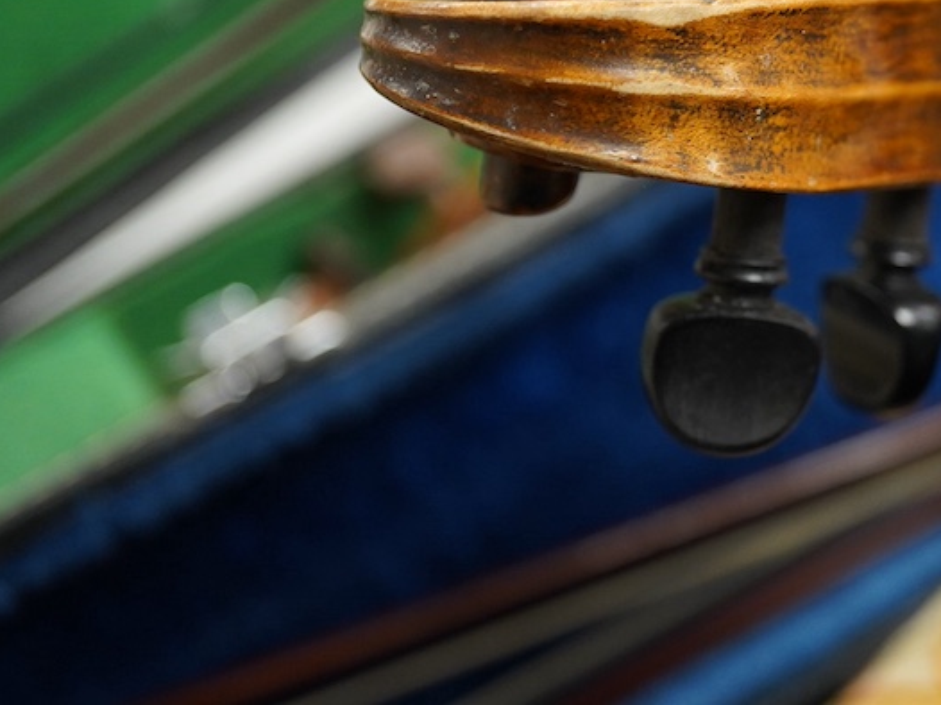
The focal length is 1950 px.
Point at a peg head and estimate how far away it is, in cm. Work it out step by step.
Position in the image: (729, 369)
Edges: (643, 355), (814, 385)
Apparent size = sqrt((814 - 643)^2 + (385 - 355)^2) = 174 px
True size ≈ 2.2 cm
Distance = focal length * true size / apparent size = 1950 * 2.2 / 174 = 24.7 cm
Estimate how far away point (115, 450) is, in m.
0.347
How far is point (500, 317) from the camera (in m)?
0.368
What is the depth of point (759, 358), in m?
0.247
